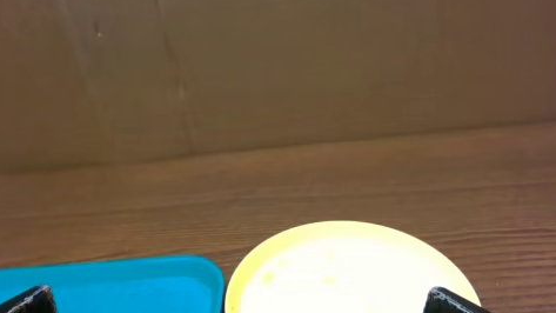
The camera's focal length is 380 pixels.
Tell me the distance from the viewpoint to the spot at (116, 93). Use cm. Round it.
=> That's 60 centimeters.
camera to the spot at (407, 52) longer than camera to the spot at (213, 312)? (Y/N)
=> Y
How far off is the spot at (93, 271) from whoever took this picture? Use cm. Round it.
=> It's roughly 38 centimeters from the lens.
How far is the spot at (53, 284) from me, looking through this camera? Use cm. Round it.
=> Maybe 37 centimeters.
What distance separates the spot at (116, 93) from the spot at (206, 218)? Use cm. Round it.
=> ~28 centimeters
